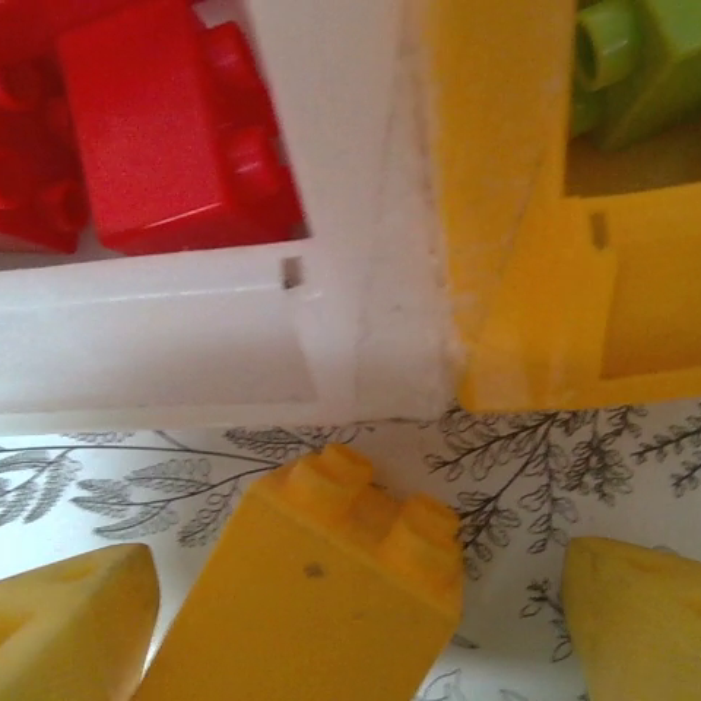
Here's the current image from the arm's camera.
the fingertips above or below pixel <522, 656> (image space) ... above
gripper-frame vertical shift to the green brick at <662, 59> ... up: 7.5cm
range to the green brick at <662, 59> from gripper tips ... 8.3cm
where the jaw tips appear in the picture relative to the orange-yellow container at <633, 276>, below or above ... below
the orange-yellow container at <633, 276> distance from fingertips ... 6.5cm
